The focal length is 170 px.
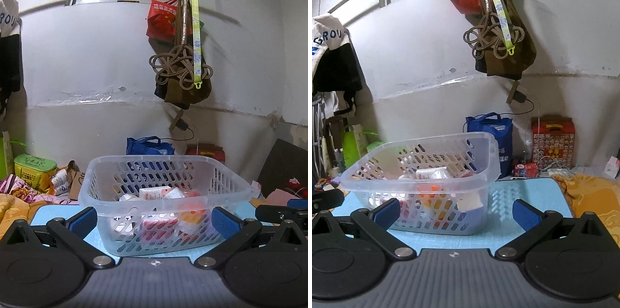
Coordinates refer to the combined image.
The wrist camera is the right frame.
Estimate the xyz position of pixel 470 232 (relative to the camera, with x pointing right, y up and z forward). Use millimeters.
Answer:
(9, -132, 277)

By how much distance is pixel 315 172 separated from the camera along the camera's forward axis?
70.73 inches

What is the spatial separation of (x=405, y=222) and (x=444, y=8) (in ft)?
3.497

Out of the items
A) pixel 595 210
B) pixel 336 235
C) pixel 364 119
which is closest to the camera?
pixel 336 235

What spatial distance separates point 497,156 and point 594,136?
973 mm

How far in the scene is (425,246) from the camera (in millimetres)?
265

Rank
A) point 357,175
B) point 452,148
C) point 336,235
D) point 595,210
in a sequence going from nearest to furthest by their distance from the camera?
point 336,235 → point 357,175 → point 452,148 → point 595,210

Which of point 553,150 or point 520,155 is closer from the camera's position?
point 553,150

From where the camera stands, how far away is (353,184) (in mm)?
241

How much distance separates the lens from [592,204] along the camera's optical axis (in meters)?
0.516

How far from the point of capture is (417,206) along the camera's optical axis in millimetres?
257

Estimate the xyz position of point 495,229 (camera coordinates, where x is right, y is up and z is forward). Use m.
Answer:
(0.052, -0.131, 0.285)

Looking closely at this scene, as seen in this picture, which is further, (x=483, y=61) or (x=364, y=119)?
(x=364, y=119)

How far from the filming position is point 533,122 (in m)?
0.941

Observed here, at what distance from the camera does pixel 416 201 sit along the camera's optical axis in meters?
0.251

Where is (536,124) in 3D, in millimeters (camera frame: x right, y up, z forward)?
(391, 164, 921)

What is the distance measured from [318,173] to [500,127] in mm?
1622

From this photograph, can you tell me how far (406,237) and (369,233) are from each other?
0.264 metres

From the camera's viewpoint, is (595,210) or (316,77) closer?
(595,210)

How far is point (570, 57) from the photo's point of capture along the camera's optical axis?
73.8 centimetres

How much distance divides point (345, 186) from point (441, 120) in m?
0.847

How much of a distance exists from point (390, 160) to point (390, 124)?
821 millimetres

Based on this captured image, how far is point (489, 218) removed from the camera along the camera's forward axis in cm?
31.2
